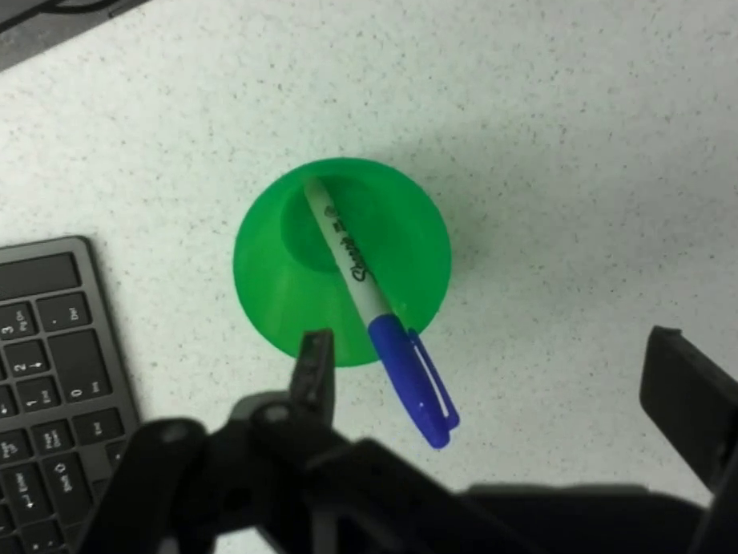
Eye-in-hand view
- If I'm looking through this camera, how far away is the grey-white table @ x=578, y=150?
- 0.287 m
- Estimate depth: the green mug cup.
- 0.244 m
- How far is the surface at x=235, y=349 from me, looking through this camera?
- 0.298 m
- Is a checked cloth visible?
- no
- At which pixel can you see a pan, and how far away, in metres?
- pan not found
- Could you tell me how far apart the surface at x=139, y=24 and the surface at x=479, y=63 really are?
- 0.150 m
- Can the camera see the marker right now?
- yes
